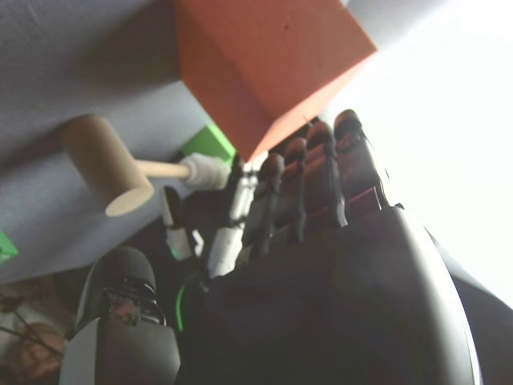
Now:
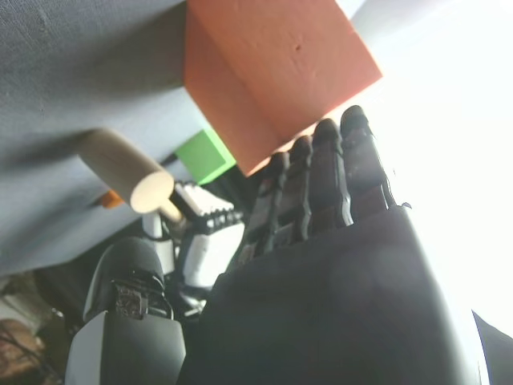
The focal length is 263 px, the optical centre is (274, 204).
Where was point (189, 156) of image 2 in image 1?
[195, 152]
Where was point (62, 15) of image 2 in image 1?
[50, 11]
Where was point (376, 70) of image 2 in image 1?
[369, 45]
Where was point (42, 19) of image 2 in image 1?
[32, 16]
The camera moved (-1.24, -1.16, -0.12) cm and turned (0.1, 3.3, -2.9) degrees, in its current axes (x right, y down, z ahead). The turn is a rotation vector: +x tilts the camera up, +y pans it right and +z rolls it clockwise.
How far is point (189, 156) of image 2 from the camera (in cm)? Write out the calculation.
In image 1: (195, 152)
Lens distortion: small
With the camera's turn undone = (195, 152) rotated by (-0.1, -3.3, 2.9) degrees = (181, 147)
Parallax in y = 147 − 156 = -9 px, too small to triangulate
Depth by eye ≈ 41.9 cm
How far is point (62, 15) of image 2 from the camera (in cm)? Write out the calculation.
In image 1: (50, 11)
Lens distortion: too large to triangulate
Depth by eye ≈ 12.1 cm
